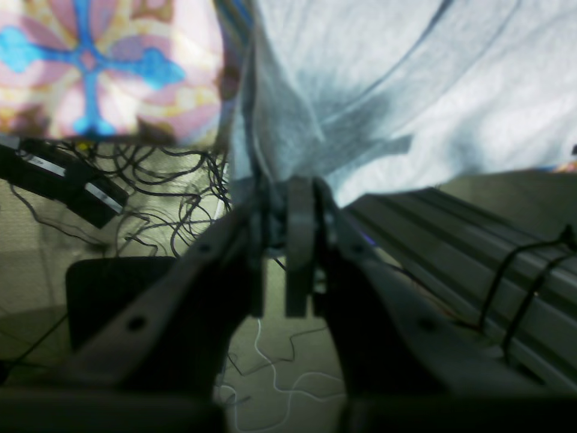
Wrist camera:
Operator: Which is the closer of the two, the spot at column 120, row 329 or the aluminium rail at column 500, row 258? Reply in plain English.
Robot: For the spot at column 120, row 329 versus the aluminium rail at column 500, row 258, closer to the camera is the spot at column 120, row 329.
Operator: Depth comparison between the spot at column 458, row 296 and the spot at column 169, row 128: which is farther? Reply in plain English.
Robot: From the camera's viewpoint, the farther of the spot at column 458, row 296 and the spot at column 169, row 128 is the spot at column 458, row 296.
Operator: I need to know which is nearer the camera, the spot at column 153, row 222 or the spot at column 415, row 18. Reply in plain English.
Robot: The spot at column 153, row 222 and the spot at column 415, row 18 differ in depth, and the closer of them is the spot at column 415, row 18.
Operator: Say whether the spot at column 67, row 115 sits closer to the lens than the spot at column 67, row 208 does. (yes/no)
Robot: Yes.
